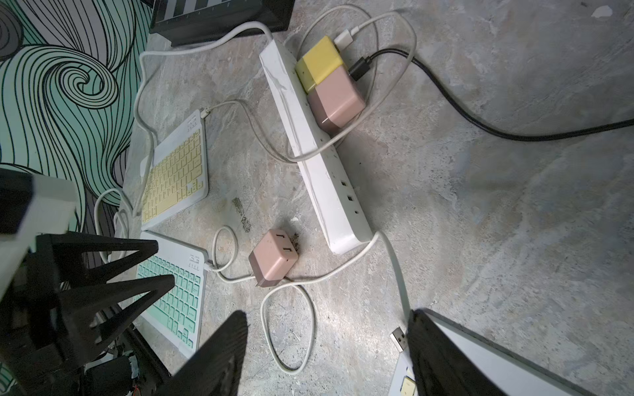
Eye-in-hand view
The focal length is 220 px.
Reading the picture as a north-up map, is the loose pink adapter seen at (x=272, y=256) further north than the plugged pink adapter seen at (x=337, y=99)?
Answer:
no
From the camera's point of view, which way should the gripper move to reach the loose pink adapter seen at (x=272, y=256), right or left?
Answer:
left
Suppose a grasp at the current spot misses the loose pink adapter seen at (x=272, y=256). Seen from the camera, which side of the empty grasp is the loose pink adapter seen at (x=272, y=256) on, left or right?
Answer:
left
